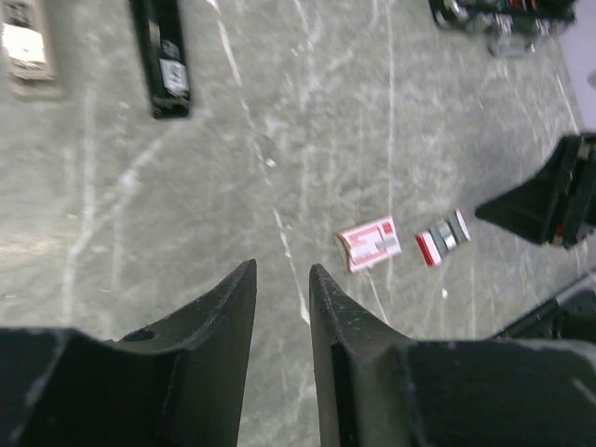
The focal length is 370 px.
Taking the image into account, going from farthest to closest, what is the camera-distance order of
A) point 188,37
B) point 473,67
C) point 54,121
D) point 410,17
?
point 473,67, point 410,17, point 188,37, point 54,121

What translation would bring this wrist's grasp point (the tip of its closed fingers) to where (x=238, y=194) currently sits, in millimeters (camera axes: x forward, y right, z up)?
(168, -44, 45)

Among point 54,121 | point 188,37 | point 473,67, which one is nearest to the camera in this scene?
point 54,121

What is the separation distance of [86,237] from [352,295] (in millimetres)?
234

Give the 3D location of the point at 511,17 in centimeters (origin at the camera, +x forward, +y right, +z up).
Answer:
(48.6, 29.0, 28.1)

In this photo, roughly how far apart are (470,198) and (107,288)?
0.409 meters

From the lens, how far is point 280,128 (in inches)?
13.57

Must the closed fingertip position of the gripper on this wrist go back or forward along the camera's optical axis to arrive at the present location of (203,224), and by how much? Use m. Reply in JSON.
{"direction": "forward", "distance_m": 0.150}

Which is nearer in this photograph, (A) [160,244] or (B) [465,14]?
(A) [160,244]

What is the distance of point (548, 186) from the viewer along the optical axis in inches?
12.72

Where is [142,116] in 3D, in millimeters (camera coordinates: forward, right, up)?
(289, -123, 87)

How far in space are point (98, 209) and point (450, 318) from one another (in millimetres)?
368

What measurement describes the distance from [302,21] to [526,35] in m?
0.384

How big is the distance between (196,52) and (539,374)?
347 mm

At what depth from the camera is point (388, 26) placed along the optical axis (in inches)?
16.88

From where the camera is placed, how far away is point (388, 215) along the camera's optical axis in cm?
38.9

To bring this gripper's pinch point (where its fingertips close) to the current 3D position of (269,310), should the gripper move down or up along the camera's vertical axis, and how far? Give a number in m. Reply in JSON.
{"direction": "down", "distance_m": 0.055}

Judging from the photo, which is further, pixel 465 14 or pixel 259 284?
pixel 465 14

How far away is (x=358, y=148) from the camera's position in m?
0.383

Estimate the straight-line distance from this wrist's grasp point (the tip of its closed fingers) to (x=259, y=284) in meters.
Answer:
0.169

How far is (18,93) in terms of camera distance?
25.4 centimetres

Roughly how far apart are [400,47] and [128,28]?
302 mm

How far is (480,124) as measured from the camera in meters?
0.480

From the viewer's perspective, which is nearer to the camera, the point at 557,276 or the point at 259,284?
the point at 259,284

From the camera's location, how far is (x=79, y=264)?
0.256m

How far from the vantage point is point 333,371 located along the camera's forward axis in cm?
6.1

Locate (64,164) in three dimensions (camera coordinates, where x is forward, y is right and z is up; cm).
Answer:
(26.1, -16.8, 4.4)
